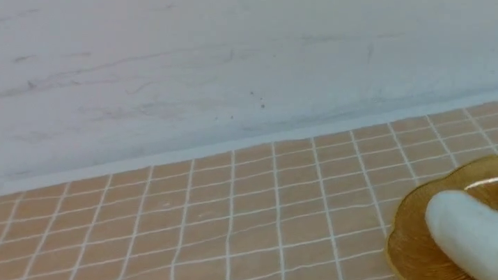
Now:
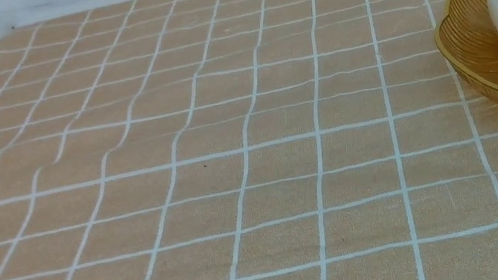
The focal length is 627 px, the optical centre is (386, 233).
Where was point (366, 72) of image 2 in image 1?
[325, 266]
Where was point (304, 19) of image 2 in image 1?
[269, 209]
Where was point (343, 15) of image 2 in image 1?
[305, 207]
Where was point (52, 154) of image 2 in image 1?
out of view
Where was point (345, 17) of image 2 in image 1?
[306, 209]
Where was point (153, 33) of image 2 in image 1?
[131, 212]
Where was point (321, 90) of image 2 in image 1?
out of view
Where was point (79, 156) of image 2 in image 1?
out of view
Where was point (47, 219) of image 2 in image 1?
out of view
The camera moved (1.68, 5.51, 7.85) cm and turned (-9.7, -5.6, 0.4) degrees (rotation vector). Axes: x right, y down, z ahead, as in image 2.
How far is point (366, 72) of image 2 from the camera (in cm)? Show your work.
In image 1: (325, 266)
Lens distortion: small
Without the rotation = (325, 266) rotated by (9.7, 5.6, -0.4) degrees = (386, 160)
Parallax in y = 160 - 72 = 88 px
Pixels from centre = 160 - 233 = -73 px
Depth = (focal length × move down - pixels from centre × move ahead) / parallax = (627 × 5.51 - (-73) × 7.85) / 88 = (3454.77 - (-573.05)) / 88 = 4027.82 / 88 = 45.8 cm
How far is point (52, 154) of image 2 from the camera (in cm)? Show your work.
In image 1: out of view, so can't triangulate
Depth ≈ 45.6 cm
